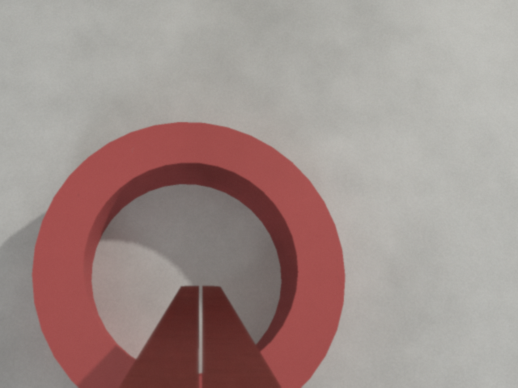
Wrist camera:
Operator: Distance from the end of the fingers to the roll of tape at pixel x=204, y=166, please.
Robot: Estimated at 5.2 cm.
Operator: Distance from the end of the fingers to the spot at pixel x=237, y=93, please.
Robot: Estimated at 10.4 cm.
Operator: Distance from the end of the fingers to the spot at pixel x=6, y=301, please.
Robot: Estimated at 8.0 cm.
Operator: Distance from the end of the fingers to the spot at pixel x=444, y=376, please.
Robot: Estimated at 10.8 cm.
